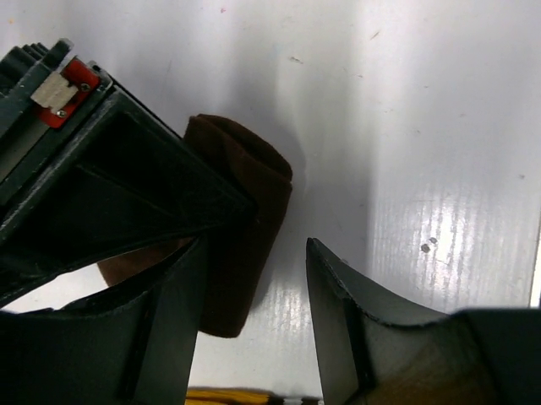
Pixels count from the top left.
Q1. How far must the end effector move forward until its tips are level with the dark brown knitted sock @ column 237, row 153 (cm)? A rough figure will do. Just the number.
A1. 2

